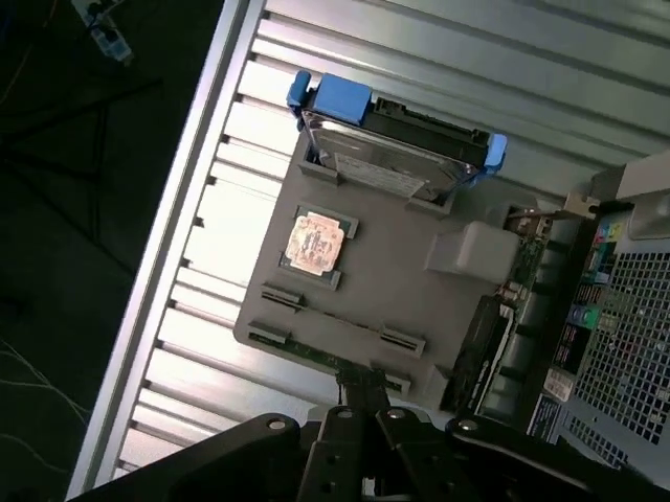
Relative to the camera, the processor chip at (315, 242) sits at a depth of 35.2 cm.
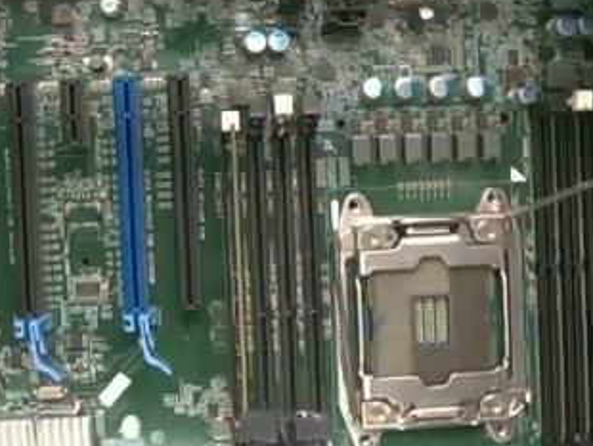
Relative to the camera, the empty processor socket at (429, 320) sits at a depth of 30.5 cm.
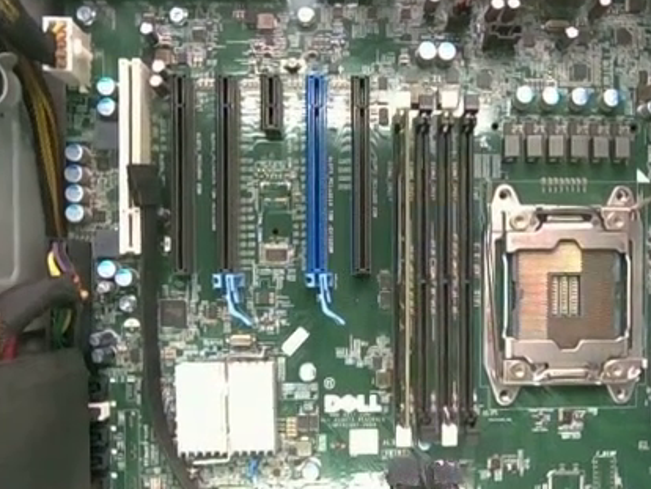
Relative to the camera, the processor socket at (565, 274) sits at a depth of 27.9 cm.
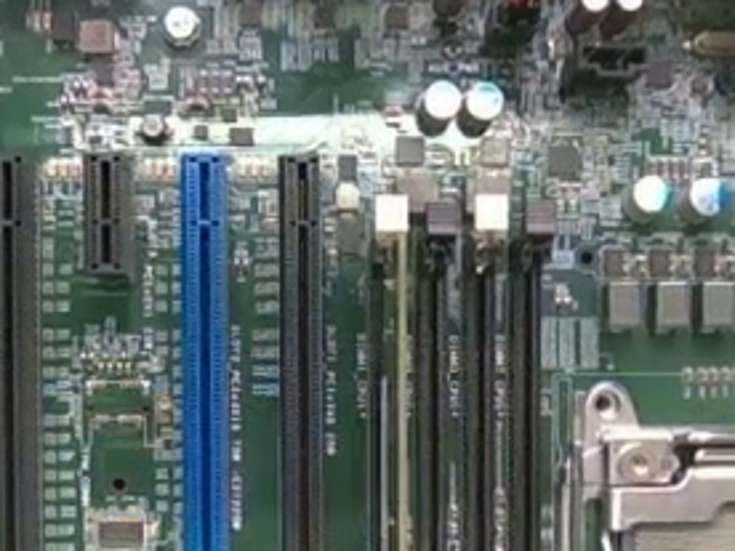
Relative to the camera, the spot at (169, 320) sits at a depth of 22.6 cm.
